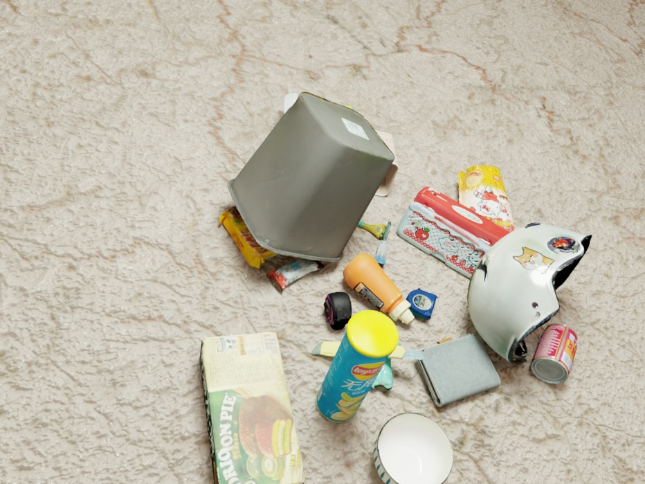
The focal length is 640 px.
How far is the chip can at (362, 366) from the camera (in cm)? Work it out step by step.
Edges: (384, 315), (322, 415)
Real size across the line of sight ≈ 17.0 cm
Apparent size = sqrt((384 - 322)^2 + (415 - 315)^2) = 118 px
Distance from the camera = focal length * real size / apparent size = 640 * 17.0 / 118 = 92.2 cm
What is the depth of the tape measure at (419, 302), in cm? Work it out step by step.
Edges: (406, 298), (434, 307)
Real size across the line of sight ≈ 5.3 cm
Apparent size = sqrt((434 - 406)^2 + (307 - 298)^2) = 29 px
Distance from the camera = focal length * real size / apparent size = 640 * 5.3 / 29 = 117.0 cm
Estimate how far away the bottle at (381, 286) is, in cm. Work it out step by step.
Edges: (355, 256), (408, 324)
Real size across the line of sight ≈ 15.2 cm
Apparent size = sqrt((408 - 355)^2 + (324 - 256)^2) = 86 px
Distance from the camera = focal length * real size / apparent size = 640 * 15.2 / 86 = 113.1 cm
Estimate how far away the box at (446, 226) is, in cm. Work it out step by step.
Edges: (408, 206), (486, 252)
Real size across the line of sight ≈ 17.8 cm
Apparent size = sqrt((486 - 408)^2 + (252 - 206)^2) = 91 px
Distance from the camera = focal length * real size / apparent size = 640 * 17.8 / 91 = 125.2 cm
